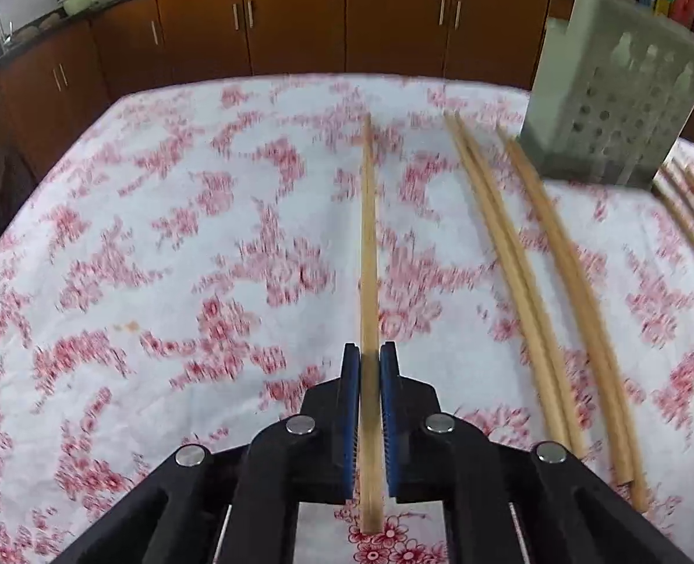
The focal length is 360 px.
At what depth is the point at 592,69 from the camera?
148mm

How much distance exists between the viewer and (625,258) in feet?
0.573

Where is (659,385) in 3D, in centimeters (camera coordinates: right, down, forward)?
(15.7, 5.6, 12.5)

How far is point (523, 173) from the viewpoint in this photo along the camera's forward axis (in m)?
0.218

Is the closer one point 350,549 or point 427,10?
point 350,549

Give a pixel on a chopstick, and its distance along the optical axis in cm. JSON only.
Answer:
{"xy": [369, 236], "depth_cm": 17.5}

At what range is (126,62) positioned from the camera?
1133mm

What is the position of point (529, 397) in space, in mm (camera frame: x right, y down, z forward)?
(76, 50, 132)

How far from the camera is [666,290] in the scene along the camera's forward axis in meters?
0.158

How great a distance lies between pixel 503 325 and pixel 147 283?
0.179 meters

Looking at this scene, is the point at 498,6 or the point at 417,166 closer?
the point at 417,166

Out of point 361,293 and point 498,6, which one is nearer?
point 361,293

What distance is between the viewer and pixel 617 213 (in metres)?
0.200

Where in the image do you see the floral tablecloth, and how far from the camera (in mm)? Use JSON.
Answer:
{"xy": [139, 265], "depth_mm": 176}

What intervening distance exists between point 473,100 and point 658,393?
28.1cm

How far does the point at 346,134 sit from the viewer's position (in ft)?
0.816

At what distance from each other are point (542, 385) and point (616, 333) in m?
0.059

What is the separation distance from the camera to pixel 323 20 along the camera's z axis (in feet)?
3.434

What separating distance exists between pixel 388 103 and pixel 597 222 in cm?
19.1
